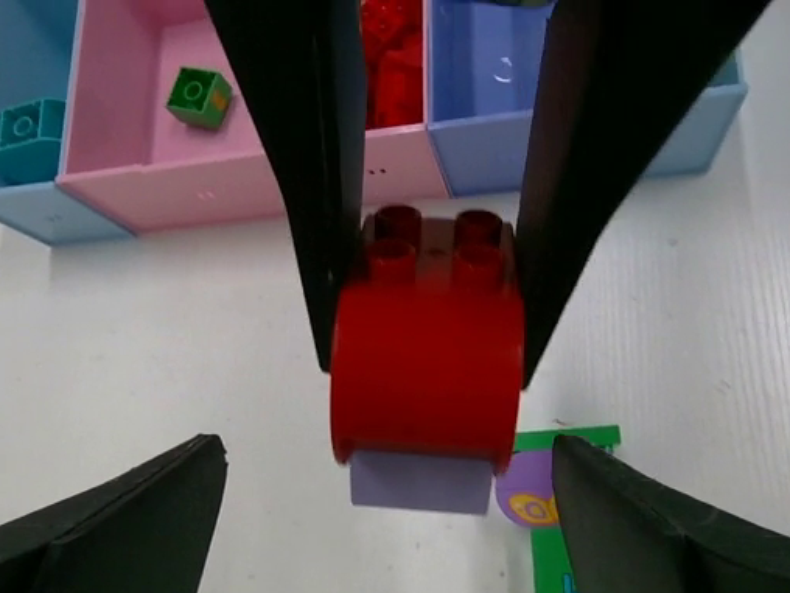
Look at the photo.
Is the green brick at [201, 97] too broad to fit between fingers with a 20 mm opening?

Yep

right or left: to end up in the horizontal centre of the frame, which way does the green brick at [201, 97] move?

Right

